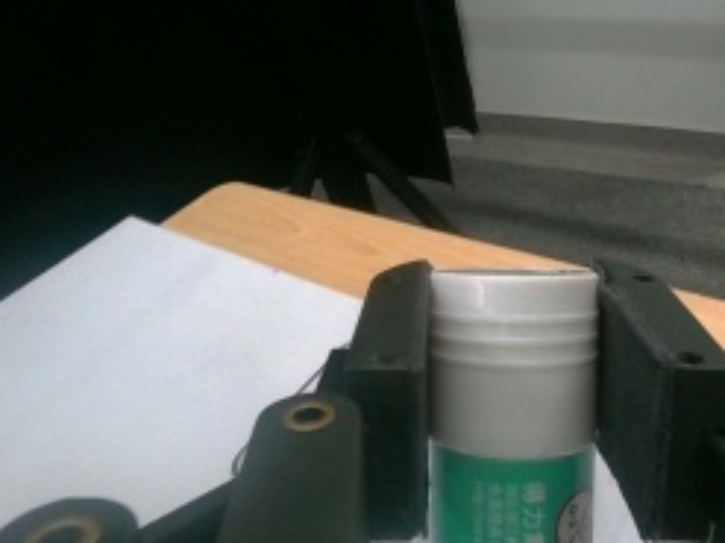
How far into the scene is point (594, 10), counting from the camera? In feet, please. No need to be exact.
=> 5 feet
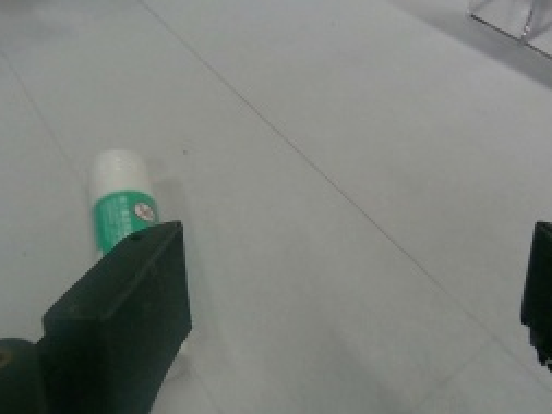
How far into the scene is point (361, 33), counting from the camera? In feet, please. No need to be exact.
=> 1 foot
